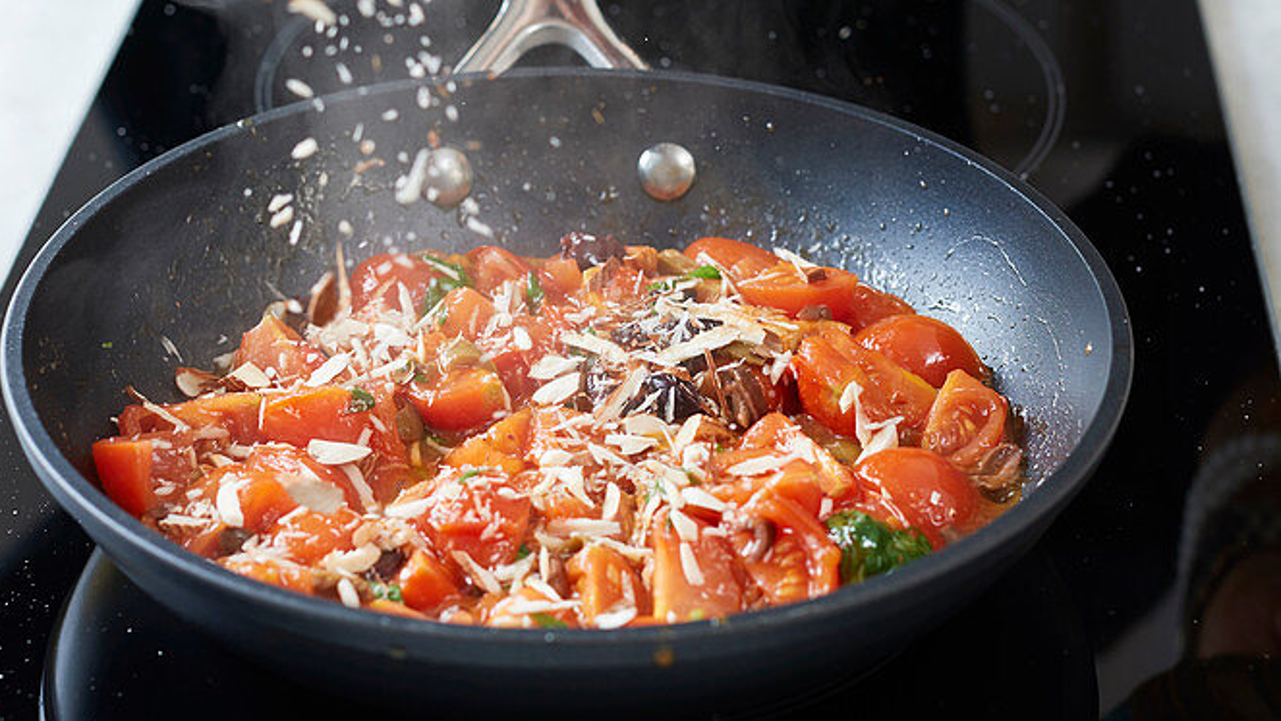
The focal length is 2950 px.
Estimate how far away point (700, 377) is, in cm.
68.5
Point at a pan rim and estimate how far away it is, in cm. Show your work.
Location: (526, 644)
Edges: (16, 432), (1123, 406)
Apparent size = √((1123 - 16)² + (432 - 406)²) = 1107 px
Actual size ≈ 21.8 cm
Depth = focal length × actual size / apparent size = 2950 × 21.8 / 1107 = 58.1 cm
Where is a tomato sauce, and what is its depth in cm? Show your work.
Location: (574, 441)
Edges: (95, 453), (1021, 428)
Apparent size = √((1021 - 95)² + (453 - 428)²) = 926 px
Actual size ≈ 21.2 cm
Depth = focal length × actual size / apparent size = 2950 × 21.2 / 926 = 67.5 cm
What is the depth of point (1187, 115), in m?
0.836
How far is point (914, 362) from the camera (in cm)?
70.0
